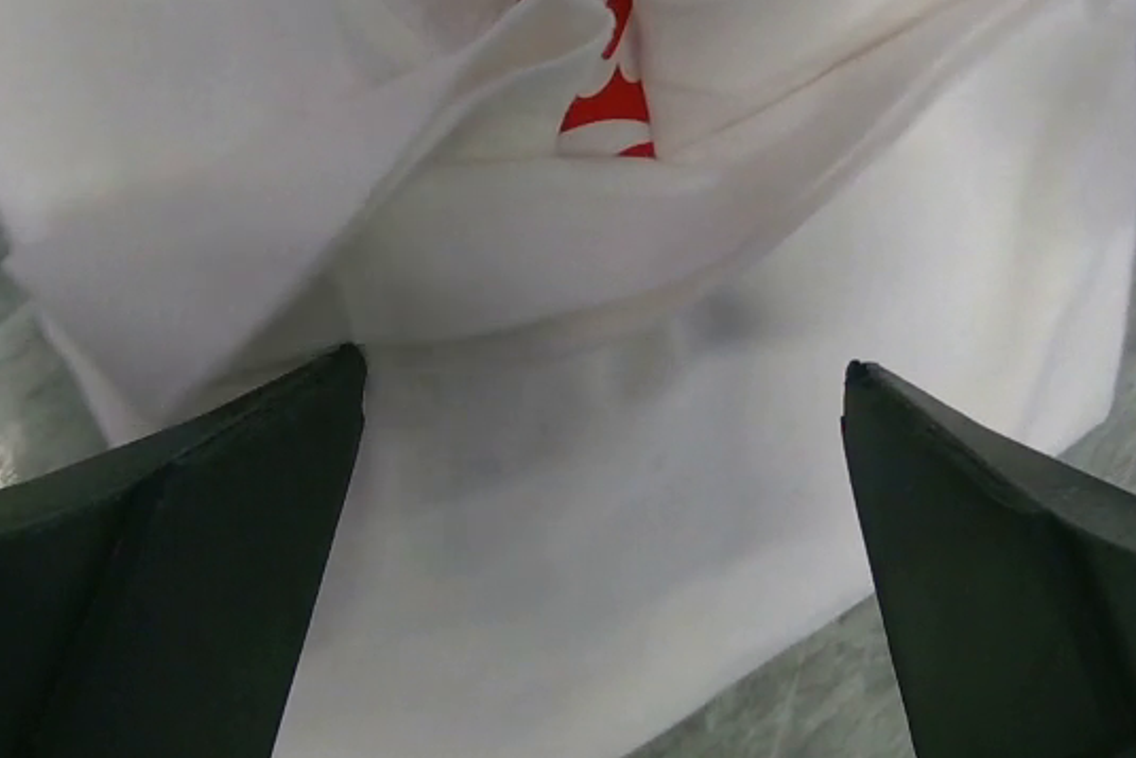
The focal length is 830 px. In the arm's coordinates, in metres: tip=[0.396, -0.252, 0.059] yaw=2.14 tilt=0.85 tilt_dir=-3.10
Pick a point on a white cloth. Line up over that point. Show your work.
White cloth: at (262, 92)
Going straight down, the gripper lands at: (544, 343)
Gap right in the picture ≈ -0.051 m
Gap up in the picture ≈ 0.049 m
Picture right, in the arm's axes = (cos(yaw), sin(yaw)) = (cos(2.14), sin(2.14)) = (-0.539, 0.842)
Picture up, in the arm's axes = (-sin(yaw), cos(yaw)) = (-0.842, -0.539)
Move = gap right * picture right + gap up * picture up = -0.051 * (-0.539, 0.842) + 0.049 * (-0.842, -0.539) = (-0.014, -0.069) m
Target = tip + move = (0.396, -0.252) + (-0.014, -0.069) = (0.382, -0.321) m
Distance to move = sqrt((-0.014)^2 + (-0.069)^2) = 0.070 m
Lined up before moving (within 0.02 m)? 0.070 >= 0.02, so no
